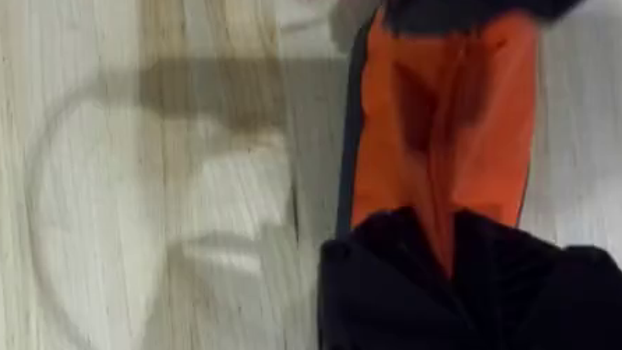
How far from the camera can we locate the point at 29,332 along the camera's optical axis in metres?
0.265

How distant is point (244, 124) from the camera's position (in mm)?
263

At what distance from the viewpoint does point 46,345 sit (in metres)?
0.265

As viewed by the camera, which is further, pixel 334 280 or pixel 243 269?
pixel 243 269

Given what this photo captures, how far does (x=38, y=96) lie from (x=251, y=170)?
0.115m

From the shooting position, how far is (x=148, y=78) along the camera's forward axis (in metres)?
0.261

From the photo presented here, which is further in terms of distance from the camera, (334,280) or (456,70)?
(456,70)

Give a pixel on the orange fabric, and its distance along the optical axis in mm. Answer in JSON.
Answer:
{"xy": [444, 109], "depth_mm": 176}

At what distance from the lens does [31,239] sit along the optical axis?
0.863ft

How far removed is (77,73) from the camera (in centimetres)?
26.0

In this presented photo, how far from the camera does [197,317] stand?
26.6cm

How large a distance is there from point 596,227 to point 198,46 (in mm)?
229

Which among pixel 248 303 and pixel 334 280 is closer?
pixel 334 280

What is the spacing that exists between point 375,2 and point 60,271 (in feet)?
0.704

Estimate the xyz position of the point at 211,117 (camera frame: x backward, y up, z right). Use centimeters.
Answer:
(-26.2, 2.9, -5.1)

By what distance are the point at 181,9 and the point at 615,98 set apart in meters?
0.229

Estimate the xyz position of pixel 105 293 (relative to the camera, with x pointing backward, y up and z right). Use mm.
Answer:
(-265, -62, -108)

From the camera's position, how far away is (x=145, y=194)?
263mm
